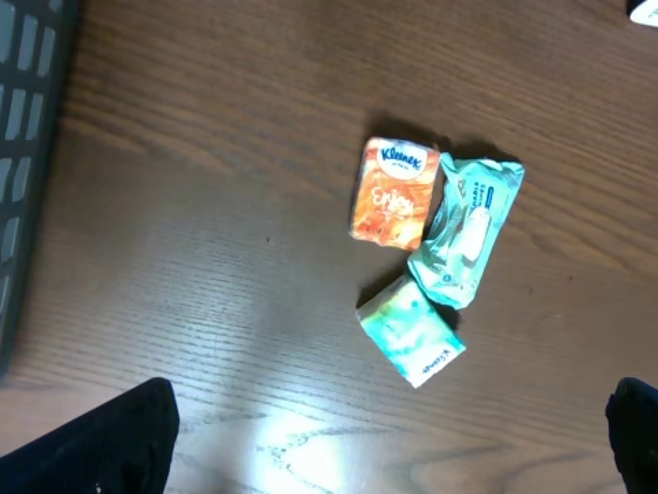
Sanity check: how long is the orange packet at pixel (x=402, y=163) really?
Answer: 7.3 cm
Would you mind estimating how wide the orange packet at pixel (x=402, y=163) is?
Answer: 5.2 cm
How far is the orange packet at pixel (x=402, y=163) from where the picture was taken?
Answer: 31.1 cm
